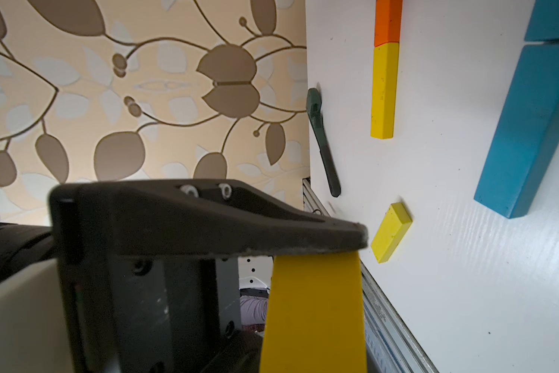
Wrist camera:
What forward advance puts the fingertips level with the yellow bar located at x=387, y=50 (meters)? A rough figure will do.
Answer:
0.23 m
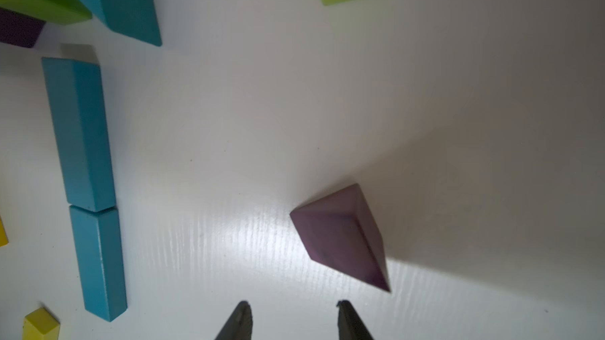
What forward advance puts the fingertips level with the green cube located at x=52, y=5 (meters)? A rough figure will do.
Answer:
0.08 m
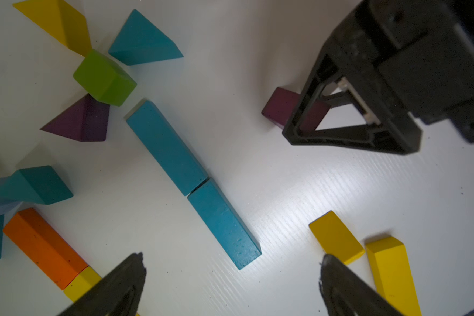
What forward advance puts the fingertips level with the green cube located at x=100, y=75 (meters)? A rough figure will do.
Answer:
0.11 m
